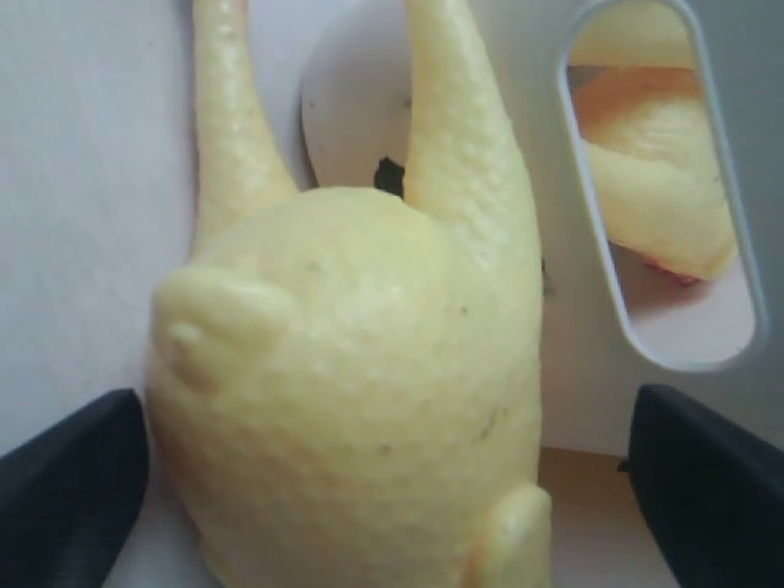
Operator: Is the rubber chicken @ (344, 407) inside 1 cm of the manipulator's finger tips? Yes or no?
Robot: no
